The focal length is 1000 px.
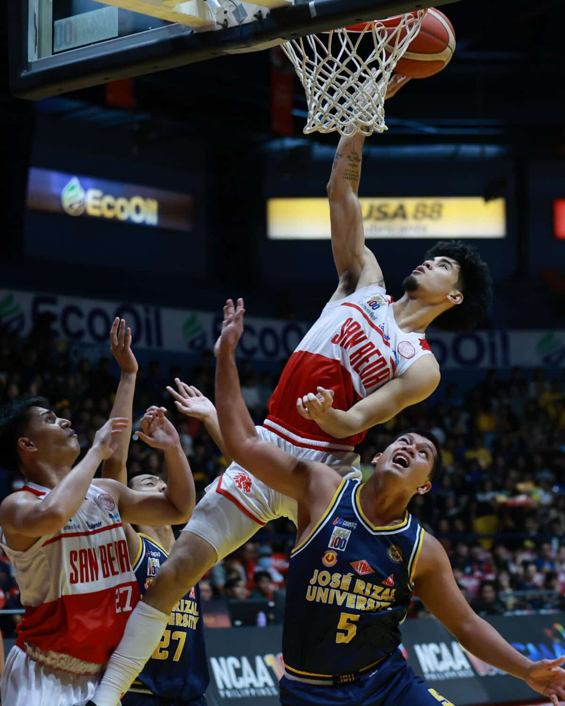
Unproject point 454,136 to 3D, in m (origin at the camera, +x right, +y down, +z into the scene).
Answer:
(3.38, -4.27, 19.77)

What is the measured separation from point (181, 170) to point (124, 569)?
1477 centimetres

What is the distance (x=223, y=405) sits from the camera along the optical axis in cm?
407

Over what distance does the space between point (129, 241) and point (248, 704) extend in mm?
10809

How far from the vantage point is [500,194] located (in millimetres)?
19203

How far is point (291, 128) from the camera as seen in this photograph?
52.2ft

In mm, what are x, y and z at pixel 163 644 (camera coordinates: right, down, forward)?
(-551, 1353, 4656)

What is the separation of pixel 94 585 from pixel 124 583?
21cm

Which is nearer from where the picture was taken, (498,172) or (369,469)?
(369,469)

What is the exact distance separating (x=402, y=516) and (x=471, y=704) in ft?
17.7

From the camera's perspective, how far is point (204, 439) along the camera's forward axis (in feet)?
43.5

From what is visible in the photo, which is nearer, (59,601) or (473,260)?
(59,601)

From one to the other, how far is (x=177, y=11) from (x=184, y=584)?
234 cm

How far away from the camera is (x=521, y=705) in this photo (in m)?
9.17

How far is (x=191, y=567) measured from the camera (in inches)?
167

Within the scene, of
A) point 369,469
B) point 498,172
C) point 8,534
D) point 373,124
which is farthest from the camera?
point 498,172

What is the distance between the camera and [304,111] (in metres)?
18.0

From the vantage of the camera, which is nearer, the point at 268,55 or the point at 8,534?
the point at 8,534

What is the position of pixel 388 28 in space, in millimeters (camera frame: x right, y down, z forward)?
(503, -1536, 4758)

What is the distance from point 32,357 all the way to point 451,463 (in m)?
6.42

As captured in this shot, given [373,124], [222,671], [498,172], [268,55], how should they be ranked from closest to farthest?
[373,124] → [222,671] → [268,55] → [498,172]

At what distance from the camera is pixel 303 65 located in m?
4.84

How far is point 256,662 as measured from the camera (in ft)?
27.0
